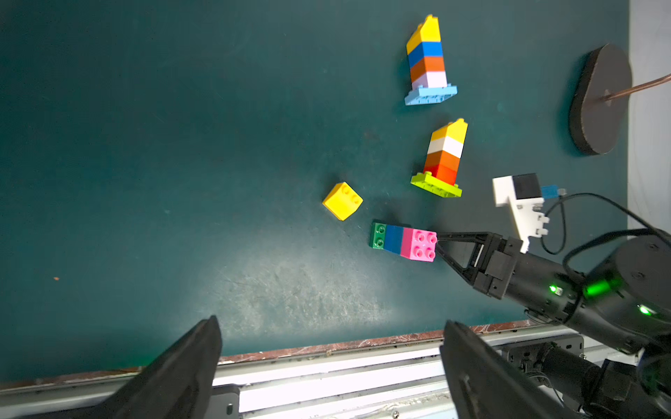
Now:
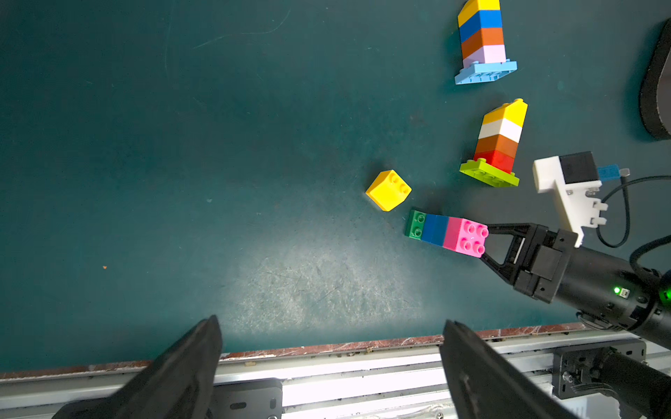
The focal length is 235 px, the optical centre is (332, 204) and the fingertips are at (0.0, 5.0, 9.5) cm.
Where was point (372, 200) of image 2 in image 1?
[328, 210]
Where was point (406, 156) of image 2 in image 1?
[360, 170]
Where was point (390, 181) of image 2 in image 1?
[342, 192]
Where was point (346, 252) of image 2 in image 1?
[304, 259]
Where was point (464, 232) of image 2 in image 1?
[416, 240]
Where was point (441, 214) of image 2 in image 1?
[397, 224]
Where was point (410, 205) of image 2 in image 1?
[365, 215]
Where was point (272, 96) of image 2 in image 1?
[231, 113]
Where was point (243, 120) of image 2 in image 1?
[202, 136]
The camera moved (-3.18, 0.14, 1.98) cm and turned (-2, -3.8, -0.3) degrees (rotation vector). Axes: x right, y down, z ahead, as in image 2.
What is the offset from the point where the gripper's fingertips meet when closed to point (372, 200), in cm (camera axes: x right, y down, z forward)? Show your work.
In image 1: (328, 210)
Lens distortion: small
Without the rotation = (328, 210) rotated by (2, 3.8, 0.3) degrees = (344, 202)
Parallax in x = 344 - 372 = -28 px
Pixels from centre = 344 - 332 = 12 px
Depth = (focal length · move right - pixels from centre · move ahead) / parallax = (235 · (-3.18) - 12 · 1.98) / (-28) = (-747.3 - 23.76) / (-28) = -771.06 / (-28) = 27.5 cm
Right of the camera = (x - centre x) · depth / focal length = (372 - 332) · 27.5 / 235 = 4.7 cm
Down from the camera = (y - centre y) · depth / focal length = (200 - 204) · 27.5 / 235 = -0.5 cm
Offset = (right, down, depth) - fingertips = (4.7, -0.5, 27.5) - (0.0, 5.0, 9.5) = (4.7, -5.5, 18.0) cm
Would the fingertips close on that exact spot? no
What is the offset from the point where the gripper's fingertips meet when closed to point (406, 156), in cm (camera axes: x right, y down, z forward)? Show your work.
In image 1: (360, 170)
Lens distortion: small
Without the rotation = (360, 170) rotated by (2, 3.8, 0.3) degrees = (376, 161)
Parallax in x = 376 - 406 = -30 px
Pixels from centre = 376 - 332 = 44 px
Depth = (focal length · move right - pixels from centre · move ahead) / parallax = (235 · (-3.18) - 44 · 1.98) / (-30) = (-747.3 - 87.12) / (-30) = -834.42 / (-30) = 27.8 cm
Right of the camera ≈ 8.7 cm
Down from the camera ≈ -5.2 cm
Offset = (right, down, depth) - fingertips = (8.7, -5.2, 27.8) - (0.0, 5.0, 9.5) = (8.7, -10.2, 18.3) cm
Would the fingertips close on that exact spot? no
